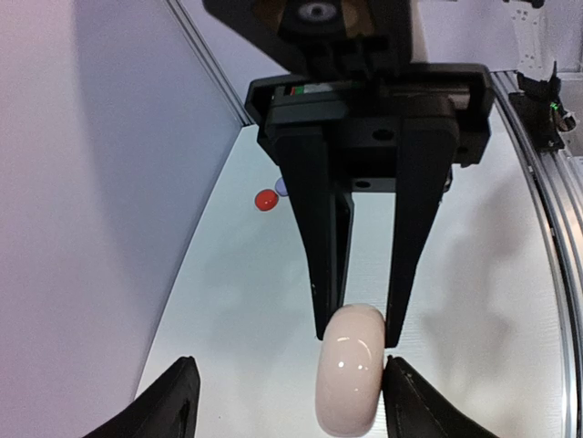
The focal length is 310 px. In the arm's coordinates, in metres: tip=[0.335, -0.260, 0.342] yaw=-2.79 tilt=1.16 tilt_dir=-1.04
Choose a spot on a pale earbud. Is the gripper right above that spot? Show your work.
Pale earbud: at (349, 379)
Spot straight below the gripper: (391, 411)
Gap right in the image ≈ 0.021 m (as if seen from straight overhead; perspective puts the point's pixel left of the landing spot)
Gap up in the image ≈ -0.003 m
Image right, in the arm's axes = (cos(yaw), sin(yaw)) = (cos(-2.79), sin(-2.79)) = (-0.939, -0.344)
Image up, in the arm's axes = (-sin(yaw), cos(yaw)) = (0.344, -0.939)
Move = gap right · image right + gap up · image up = 0.021 · (-0.939, -0.344) + (-0.003) · (0.344, -0.939) = (-0.021, -0.004) m
New position = tip + move = (0.335, -0.260) + (-0.021, -0.004) = (0.314, -0.264) m
Length of the move = √((-0.021)² + (-0.004)²) = 0.021 m
Lined up (within 0.02 m)? 0.021 ≥ 0.02, so no
